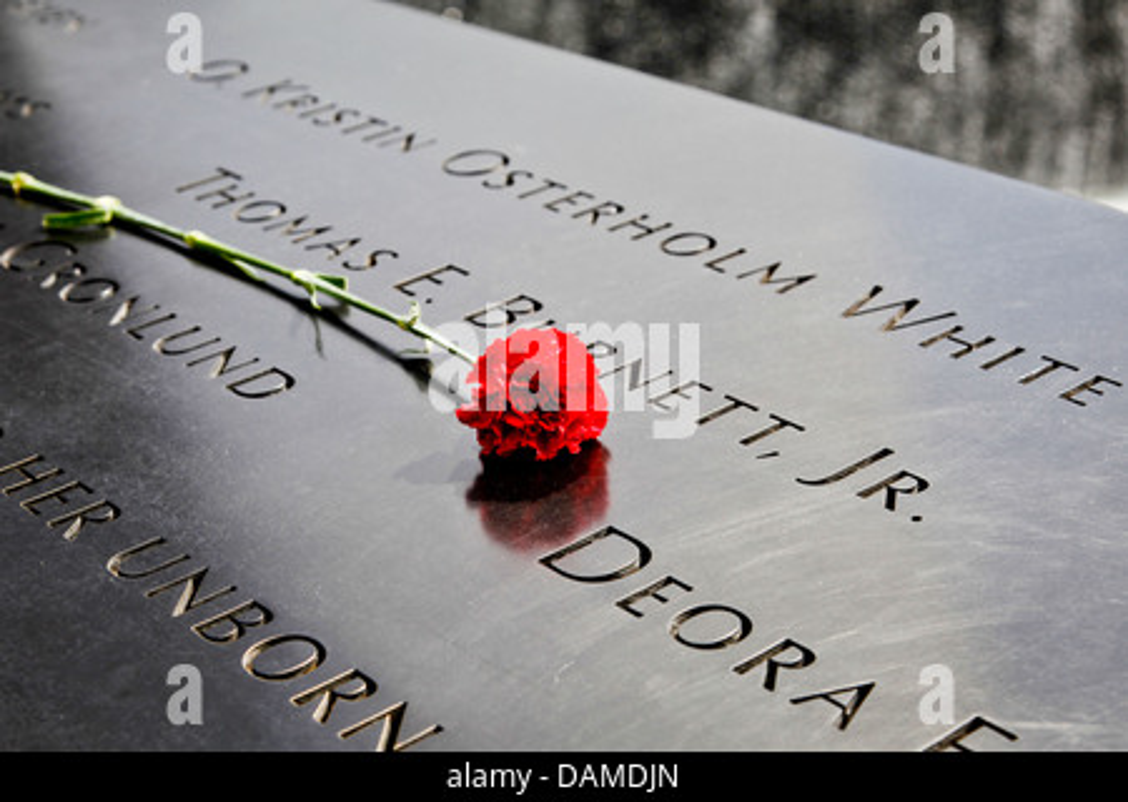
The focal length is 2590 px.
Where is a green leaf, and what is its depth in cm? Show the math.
Position in the image: (78, 219)
Edges: (43, 224), (111, 214)
Span in the image = sqrt((111 - 43)^2 + (224 - 214)^2) = 69 px
Actual span ≈ 3.5 cm
Distance = focal length * actual span / span in the image = 2590 * 3.5 / 69 = 131.4 cm
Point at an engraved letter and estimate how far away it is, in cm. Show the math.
Position in the image: (590, 565)
Edges: (540, 562), (650, 552)
Span in the image = sqrt((650 - 540)^2 + (562 - 552)^2) = 110 px
Actual span ≈ 4.3 cm
Distance = focal length * actual span / span in the image = 2590 * 4.3 / 110 = 101.2 cm
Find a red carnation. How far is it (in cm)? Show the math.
Position in the image: (535, 394)
Edges: (457, 412), (597, 384)
Span in the image = sqrt((597 - 457)^2 + (412 - 384)^2) = 143 px
Actual span ≈ 5.7 cm
Distance = focal length * actual span / span in the image = 2590 * 5.7 / 143 = 103.2 cm
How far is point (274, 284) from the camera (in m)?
1.241
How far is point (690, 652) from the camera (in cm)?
94.0
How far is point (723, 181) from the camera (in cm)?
134.1
